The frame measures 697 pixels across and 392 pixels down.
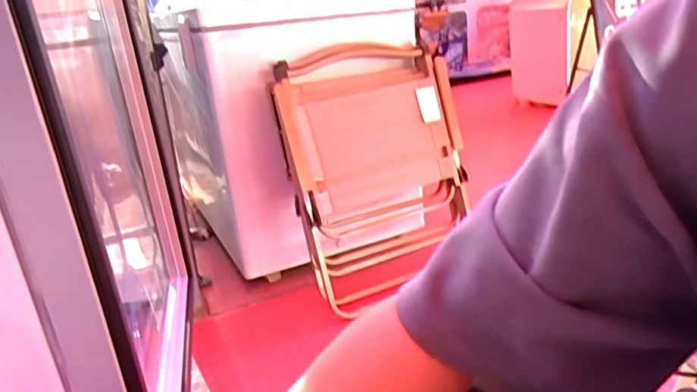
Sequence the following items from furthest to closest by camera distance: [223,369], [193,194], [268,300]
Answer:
[193,194]
[268,300]
[223,369]

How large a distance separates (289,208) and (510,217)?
4.374 feet

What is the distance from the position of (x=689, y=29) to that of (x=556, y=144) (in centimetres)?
8.8

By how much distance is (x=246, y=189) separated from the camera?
5.256 ft

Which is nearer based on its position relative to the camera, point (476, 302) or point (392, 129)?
point (476, 302)

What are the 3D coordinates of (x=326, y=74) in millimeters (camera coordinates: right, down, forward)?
(-63, -354, 1506)

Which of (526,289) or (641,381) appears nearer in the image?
(526,289)

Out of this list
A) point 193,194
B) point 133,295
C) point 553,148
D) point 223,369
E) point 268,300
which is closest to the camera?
point 553,148

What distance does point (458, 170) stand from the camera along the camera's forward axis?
1.682 metres

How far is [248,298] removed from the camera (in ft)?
5.348

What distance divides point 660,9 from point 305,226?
4.181ft

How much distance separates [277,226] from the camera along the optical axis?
64.39 inches

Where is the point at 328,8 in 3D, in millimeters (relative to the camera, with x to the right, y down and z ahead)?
(-62, -578, 1593)

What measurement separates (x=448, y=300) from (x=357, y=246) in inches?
57.25

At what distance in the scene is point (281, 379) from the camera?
125.2 centimetres

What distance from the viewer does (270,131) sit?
1534 mm

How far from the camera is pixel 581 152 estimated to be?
0.260 metres

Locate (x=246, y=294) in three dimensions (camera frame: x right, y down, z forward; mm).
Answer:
(-325, 315, 1648)

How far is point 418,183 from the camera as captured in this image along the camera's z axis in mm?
1647

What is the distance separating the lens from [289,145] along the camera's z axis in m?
1.439

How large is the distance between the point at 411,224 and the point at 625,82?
158.7cm

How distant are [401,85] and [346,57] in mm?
197

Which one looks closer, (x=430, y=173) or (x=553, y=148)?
(x=553, y=148)
